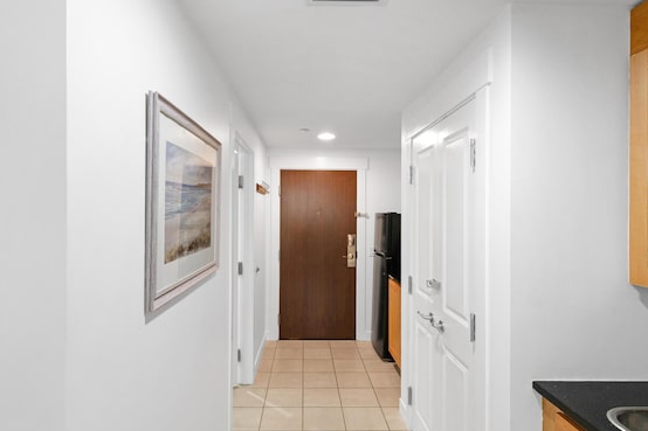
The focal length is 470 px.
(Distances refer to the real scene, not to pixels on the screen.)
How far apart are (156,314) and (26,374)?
1.76 ft

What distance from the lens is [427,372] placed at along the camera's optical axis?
2887 mm

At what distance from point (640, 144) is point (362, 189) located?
12.9 ft

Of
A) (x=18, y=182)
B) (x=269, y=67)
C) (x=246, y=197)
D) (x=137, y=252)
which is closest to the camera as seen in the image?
(x=18, y=182)

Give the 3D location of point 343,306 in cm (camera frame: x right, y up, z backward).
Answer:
(23, -109, -559)

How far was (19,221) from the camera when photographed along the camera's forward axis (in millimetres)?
913

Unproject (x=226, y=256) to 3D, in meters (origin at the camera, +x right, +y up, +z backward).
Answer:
(-0.57, -0.24, -2.70)

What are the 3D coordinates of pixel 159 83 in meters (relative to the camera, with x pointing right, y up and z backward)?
(-0.52, 0.42, -1.48)

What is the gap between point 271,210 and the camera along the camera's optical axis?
5.52m

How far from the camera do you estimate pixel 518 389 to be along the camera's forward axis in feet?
5.86

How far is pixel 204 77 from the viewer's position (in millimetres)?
2135

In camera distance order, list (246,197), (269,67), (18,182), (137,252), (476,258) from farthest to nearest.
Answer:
1. (246,197)
2. (269,67)
3. (476,258)
4. (137,252)
5. (18,182)

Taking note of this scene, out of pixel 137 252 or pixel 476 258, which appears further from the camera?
pixel 476 258

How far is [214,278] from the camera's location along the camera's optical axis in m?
2.34

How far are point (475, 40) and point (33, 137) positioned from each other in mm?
1872

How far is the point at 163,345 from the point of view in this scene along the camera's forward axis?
152 cm

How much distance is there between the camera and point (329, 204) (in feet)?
18.4

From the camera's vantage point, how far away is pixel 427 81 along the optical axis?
110 inches

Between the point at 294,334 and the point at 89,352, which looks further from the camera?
the point at 294,334

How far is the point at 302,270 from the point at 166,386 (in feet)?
13.2

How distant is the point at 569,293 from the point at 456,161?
2.74 feet

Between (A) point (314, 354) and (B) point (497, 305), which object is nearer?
(B) point (497, 305)

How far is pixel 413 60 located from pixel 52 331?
2.08 metres
